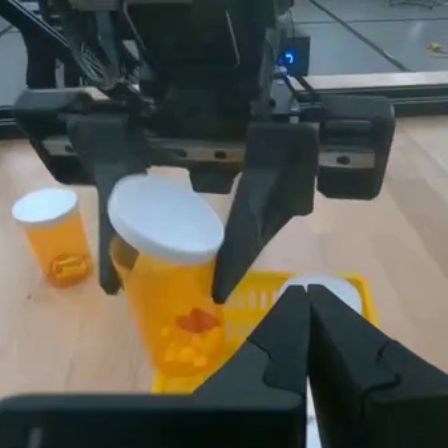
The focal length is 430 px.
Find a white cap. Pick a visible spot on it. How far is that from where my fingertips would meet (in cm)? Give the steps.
Where the fingertips would meet: at (309, 314), depth ≈ 10.9 cm
White cap: at (165, 220), depth ≈ 16.1 cm
Forward = object depth - fingertip depth = 16.1 - 10.9 = 5.2 cm
Right of the fingertips ≈ -4.9 cm
Down from the fingertips ≈ -2.6 cm
Distance = sqrt(forward^2 + right^2 + down^2) = sqrt(5.2^2 + (-4.9)^2 + (-2.6)^2) = 7.6 cm
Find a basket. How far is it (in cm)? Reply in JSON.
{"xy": [254, 298], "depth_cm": 26.8}
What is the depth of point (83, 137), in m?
0.202
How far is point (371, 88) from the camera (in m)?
0.653
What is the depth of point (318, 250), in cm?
37.3
